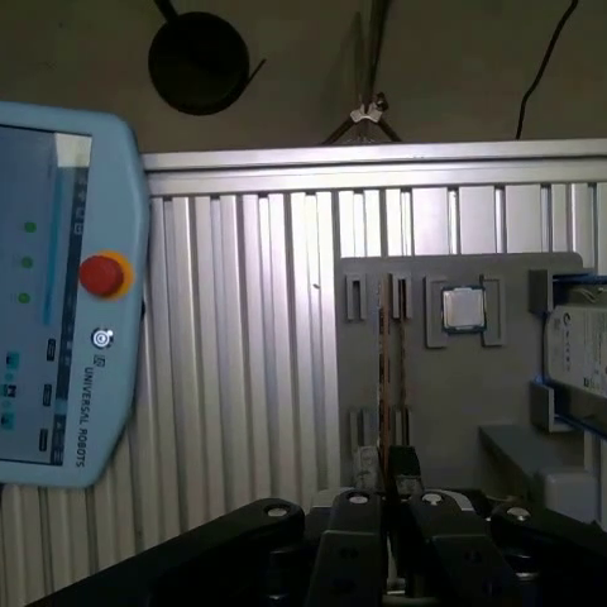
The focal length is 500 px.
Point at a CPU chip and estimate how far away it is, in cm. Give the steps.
Location: (463, 310)
Endpoints: (463, 287), (463, 331)
Apparent span = 331 - 287 = 44 px
Physical span: about 3.6 cm
Distance from the camera = focal length * physical span / apparent span = 500 * 3.6 / 44 = 40.9 cm
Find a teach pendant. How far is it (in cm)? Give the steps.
Location: (24, 291)
Endpoints: (42, 106), (42, 484)
Apparent span = 484 - 106 = 378 px
Physical span: about 29.4 cm
Distance from the camera = focal length * physical span / apparent span = 500 * 29.4 / 378 = 38.9 cm
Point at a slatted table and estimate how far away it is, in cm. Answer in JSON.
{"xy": [253, 318], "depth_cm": 41.9}
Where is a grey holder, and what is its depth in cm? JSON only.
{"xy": [441, 405], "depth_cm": 41.8}
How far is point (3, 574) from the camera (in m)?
0.428
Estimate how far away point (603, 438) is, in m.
0.330
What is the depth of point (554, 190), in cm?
41.9
